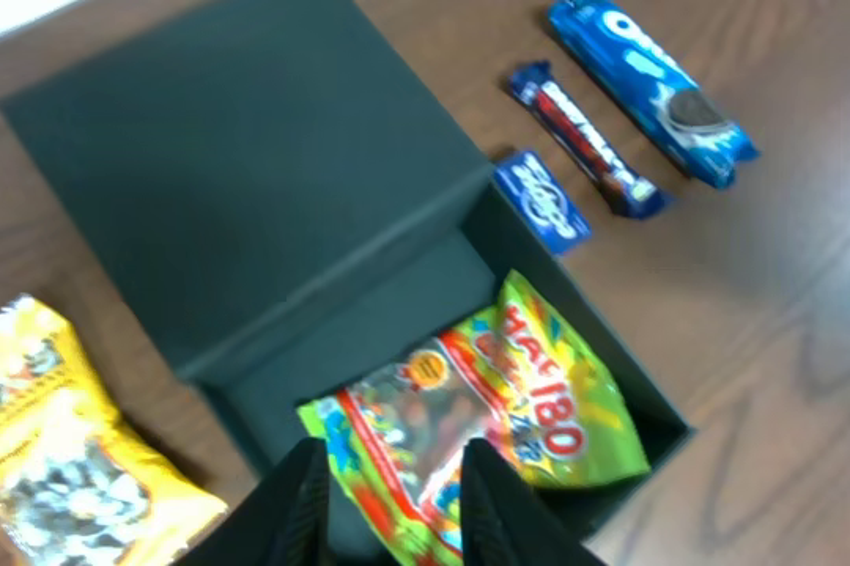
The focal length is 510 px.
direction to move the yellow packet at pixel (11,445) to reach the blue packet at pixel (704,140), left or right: right
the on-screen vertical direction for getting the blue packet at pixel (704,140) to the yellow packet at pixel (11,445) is down
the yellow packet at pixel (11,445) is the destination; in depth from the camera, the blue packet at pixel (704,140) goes closer
